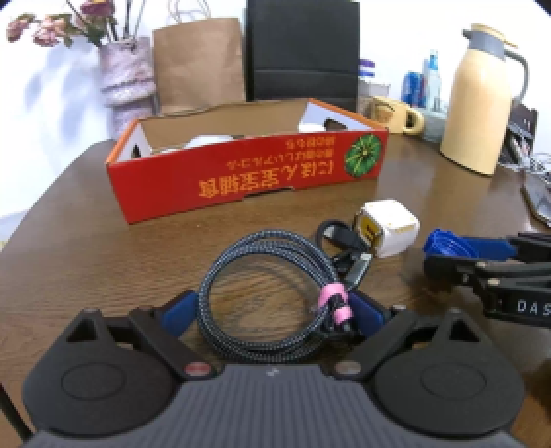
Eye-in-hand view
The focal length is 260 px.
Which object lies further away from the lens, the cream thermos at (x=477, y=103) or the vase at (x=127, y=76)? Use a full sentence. Of the cream thermos at (x=477, y=103) and the vase at (x=127, y=76), the one sitting further away is the vase.
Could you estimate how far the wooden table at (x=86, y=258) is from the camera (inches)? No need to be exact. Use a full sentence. Along the camera's viewing axis, the wooden table at (x=86, y=258) is 8in out.
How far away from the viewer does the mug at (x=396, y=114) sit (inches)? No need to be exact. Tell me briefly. The mug at (x=396, y=114) sits 20in from the camera.
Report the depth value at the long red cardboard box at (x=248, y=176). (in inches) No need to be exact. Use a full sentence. In this image, the depth of the long red cardboard box at (x=248, y=176) is roughly 10in.
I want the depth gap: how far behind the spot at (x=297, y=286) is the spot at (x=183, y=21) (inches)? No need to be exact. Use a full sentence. The depth gap between the spot at (x=297, y=286) and the farther spot at (x=183, y=21) is 10in.
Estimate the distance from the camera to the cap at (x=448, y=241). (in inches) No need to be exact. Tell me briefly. The cap at (x=448, y=241) lies at roughly 7in from the camera.
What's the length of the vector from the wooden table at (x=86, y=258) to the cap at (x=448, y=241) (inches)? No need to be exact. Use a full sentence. The distance of the wooden table at (x=86, y=258) from the cap at (x=448, y=241) is about 13in.
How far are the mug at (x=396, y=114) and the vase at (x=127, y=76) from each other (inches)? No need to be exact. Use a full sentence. From the mug at (x=396, y=114) to the vase at (x=127, y=76) it is 24in.
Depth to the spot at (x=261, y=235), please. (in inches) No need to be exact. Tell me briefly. The spot at (x=261, y=235) appears at a camera distance of 7in.
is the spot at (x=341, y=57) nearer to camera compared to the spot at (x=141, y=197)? Nope.
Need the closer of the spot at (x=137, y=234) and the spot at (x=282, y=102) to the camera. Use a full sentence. Between the spot at (x=137, y=234) and the spot at (x=282, y=102), the lens is nearest to the spot at (x=137, y=234).
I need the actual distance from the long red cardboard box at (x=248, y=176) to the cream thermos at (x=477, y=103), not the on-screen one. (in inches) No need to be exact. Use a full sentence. The vector from the long red cardboard box at (x=248, y=176) to the cream thermos at (x=477, y=103) has a length of 18in.
